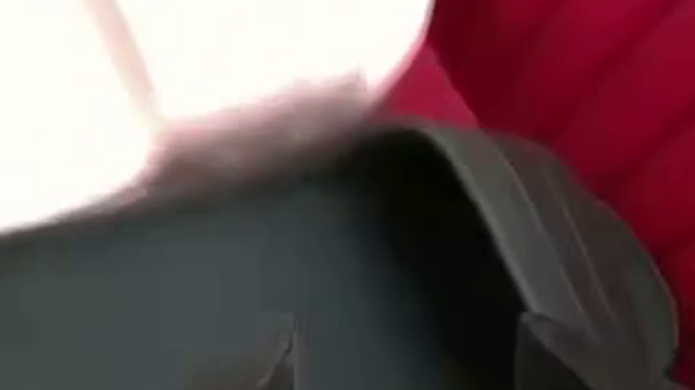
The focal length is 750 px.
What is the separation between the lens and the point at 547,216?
0.616ft

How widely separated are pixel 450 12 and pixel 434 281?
175 mm

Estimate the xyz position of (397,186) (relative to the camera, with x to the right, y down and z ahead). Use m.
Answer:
(0.013, -0.002, 0.193)

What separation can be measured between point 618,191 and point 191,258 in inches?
6.96

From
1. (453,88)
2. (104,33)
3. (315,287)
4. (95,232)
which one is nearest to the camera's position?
(95,232)

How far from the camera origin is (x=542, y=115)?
30.2cm

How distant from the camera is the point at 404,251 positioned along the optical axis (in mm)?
193

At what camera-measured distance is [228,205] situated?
178 mm

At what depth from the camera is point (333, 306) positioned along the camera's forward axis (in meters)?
0.180

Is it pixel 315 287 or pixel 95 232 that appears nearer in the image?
pixel 95 232

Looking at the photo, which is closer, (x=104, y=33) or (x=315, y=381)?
(x=315, y=381)

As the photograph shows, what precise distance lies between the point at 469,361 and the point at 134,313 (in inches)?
3.23

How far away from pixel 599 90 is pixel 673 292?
3.08 inches

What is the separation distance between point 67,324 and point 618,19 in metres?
0.203

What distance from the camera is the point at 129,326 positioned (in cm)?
15.3

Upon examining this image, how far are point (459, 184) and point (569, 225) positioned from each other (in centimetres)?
3.9

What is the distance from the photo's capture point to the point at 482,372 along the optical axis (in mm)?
183

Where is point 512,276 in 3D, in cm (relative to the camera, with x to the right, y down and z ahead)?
(3.8, 1.9, 17.1)

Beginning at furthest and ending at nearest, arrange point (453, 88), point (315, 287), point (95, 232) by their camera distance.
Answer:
point (453, 88), point (315, 287), point (95, 232)

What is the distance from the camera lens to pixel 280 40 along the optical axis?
0.722ft

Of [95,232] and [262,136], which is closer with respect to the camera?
[95,232]

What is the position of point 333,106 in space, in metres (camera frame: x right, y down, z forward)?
(-0.005, -0.028, 0.240)

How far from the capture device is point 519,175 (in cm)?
18.9
